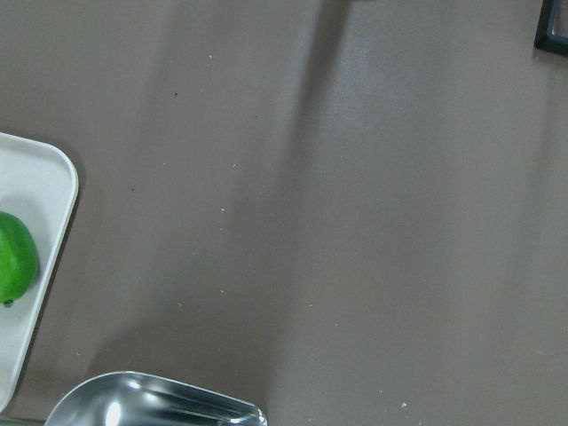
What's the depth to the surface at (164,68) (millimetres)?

~346 millimetres.

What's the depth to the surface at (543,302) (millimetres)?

~317 millimetres.

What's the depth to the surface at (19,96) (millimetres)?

~344 millimetres.

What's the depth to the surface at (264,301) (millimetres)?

~320 millimetres.

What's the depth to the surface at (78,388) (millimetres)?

~271 millimetres.

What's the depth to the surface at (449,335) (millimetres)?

~315 millimetres.

